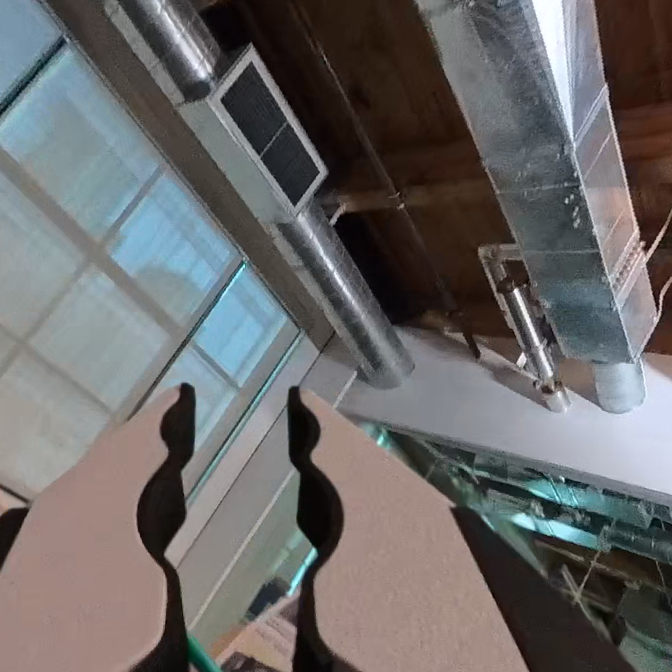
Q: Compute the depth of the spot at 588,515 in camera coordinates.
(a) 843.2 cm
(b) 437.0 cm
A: (b)
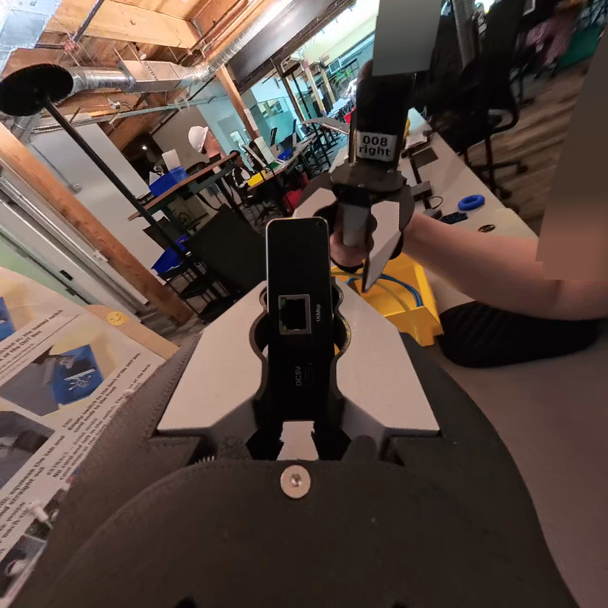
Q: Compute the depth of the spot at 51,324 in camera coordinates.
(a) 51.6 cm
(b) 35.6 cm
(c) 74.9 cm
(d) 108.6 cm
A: (b)
